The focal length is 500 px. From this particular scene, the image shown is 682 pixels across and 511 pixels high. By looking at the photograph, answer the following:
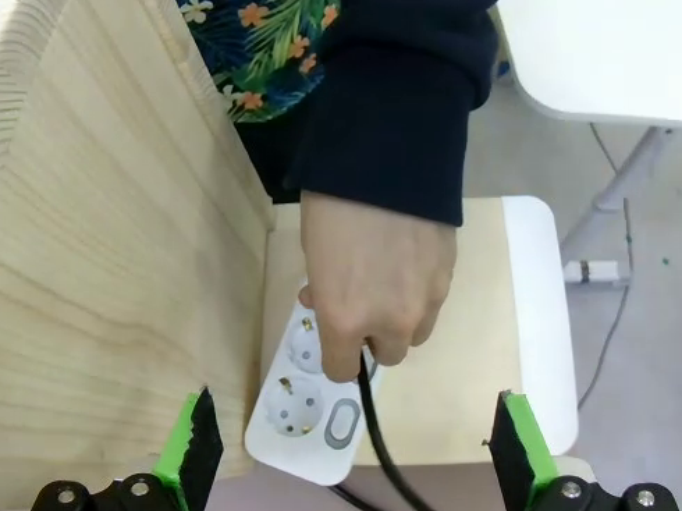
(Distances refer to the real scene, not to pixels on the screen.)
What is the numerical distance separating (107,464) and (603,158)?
5.325 ft

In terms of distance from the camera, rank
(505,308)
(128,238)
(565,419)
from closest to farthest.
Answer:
(128,238)
(565,419)
(505,308)

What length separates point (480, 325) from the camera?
13.64 inches

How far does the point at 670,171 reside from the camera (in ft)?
4.549

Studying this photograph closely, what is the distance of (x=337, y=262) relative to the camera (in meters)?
0.224

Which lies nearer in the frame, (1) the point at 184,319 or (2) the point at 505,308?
(1) the point at 184,319

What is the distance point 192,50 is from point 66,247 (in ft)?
0.450

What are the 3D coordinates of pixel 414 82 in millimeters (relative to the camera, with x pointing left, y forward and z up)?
(-33, 217, 78)

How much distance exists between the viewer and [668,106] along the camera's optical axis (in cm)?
47.8

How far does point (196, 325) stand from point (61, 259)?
11.3 centimetres

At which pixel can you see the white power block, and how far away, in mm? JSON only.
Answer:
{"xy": [306, 400], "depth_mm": 303}

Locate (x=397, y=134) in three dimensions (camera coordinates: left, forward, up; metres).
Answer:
(-0.025, 0.218, 0.054)

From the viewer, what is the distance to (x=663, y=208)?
4.414ft

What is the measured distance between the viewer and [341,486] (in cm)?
36.4

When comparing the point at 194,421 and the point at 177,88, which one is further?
the point at 177,88

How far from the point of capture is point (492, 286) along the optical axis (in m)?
0.356

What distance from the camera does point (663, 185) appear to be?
4.499 ft

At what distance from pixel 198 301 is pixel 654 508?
0.700 feet
